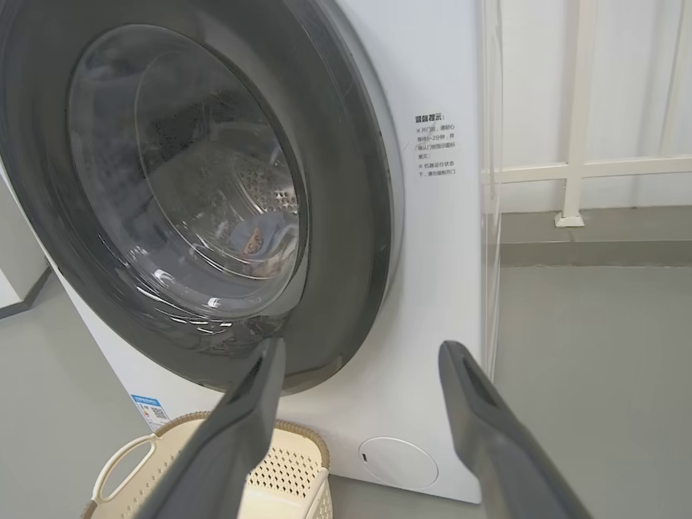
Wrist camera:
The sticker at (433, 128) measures 3 cm across.
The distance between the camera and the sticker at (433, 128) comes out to 29 cm.
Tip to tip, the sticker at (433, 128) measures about 5 cm.
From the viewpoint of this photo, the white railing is 95 cm away.
